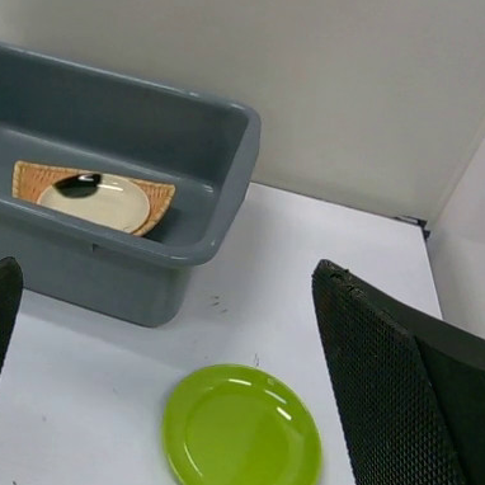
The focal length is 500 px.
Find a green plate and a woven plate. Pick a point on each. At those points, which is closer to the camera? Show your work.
Green plate: at (240, 434), depth ≈ 47.4 cm
Woven plate: at (31, 177), depth ≈ 70.8 cm
Comparison: 47.4 < 70.8
Answer: green plate
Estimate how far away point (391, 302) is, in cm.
10.8
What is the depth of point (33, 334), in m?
0.54
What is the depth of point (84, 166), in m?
0.80
